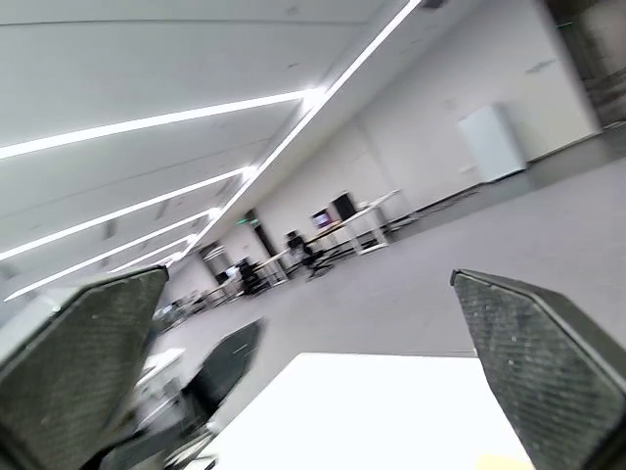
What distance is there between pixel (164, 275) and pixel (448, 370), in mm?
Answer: Best guess: 487mm.
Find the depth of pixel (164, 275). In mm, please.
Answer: 93mm.
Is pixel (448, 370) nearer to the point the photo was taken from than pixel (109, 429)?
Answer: No
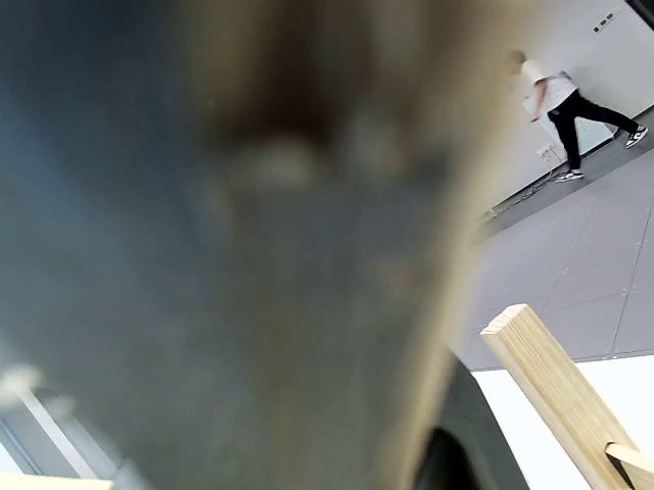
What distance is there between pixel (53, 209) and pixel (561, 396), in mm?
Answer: Best guess: 256mm.
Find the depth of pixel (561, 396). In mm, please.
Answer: 194mm.
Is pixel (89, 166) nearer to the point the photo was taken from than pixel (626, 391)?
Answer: Yes
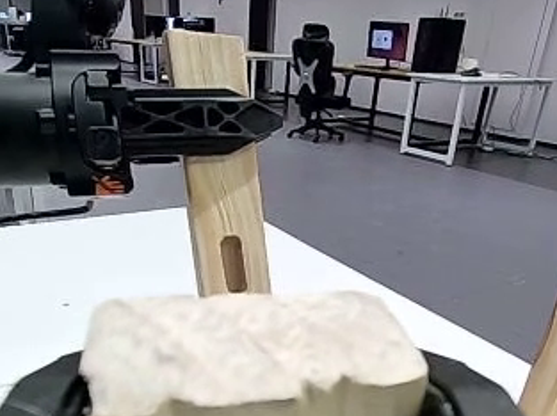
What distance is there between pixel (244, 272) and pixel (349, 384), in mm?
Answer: Best guess: 188mm.
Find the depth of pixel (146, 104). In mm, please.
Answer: 239mm.
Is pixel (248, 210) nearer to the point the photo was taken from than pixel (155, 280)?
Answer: Yes
